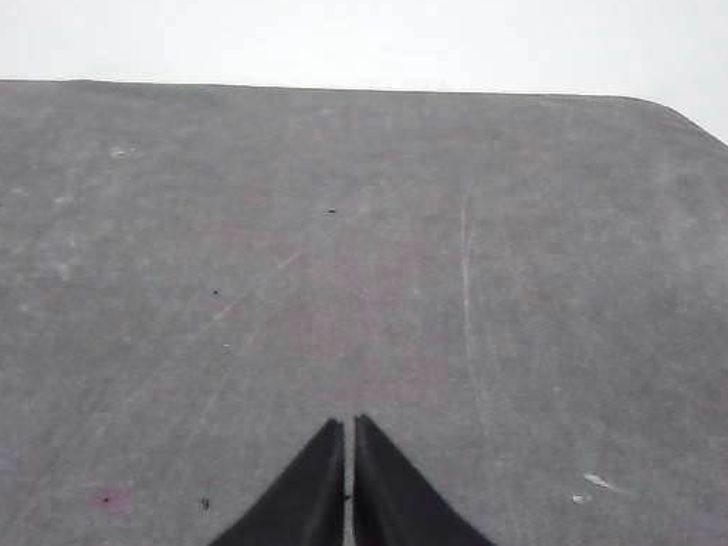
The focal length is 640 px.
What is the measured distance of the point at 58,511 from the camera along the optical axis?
0.770 feet

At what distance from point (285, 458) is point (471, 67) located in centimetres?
54.2

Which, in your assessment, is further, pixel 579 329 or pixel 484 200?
pixel 484 200

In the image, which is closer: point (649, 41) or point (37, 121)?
point (37, 121)

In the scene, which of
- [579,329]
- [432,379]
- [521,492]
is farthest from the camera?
[579,329]

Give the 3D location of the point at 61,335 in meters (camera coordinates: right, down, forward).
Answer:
(-0.152, 0.032, 0.320)

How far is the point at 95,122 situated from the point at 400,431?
1.442ft

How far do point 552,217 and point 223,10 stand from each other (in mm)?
395

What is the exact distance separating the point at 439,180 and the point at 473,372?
229 mm

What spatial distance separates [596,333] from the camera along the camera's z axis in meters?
0.352

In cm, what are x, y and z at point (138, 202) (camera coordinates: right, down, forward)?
(-15.8, -5.0, 44.8)

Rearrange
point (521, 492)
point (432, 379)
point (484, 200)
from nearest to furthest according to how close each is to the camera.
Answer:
point (521, 492) → point (432, 379) → point (484, 200)

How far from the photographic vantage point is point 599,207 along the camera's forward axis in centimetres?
48.8

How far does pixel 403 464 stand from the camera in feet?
0.340

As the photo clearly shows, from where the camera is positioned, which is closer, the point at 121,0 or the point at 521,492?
the point at 521,492

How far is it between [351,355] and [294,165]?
243 mm

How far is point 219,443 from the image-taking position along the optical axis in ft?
0.879

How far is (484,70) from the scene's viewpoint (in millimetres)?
696

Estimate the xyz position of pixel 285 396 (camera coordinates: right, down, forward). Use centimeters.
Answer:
(-3.6, 5.7, 29.4)

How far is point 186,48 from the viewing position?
0.660 metres

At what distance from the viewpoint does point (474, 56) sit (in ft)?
2.255

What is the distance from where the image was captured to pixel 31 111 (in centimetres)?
58.5

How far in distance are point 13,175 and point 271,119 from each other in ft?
0.758
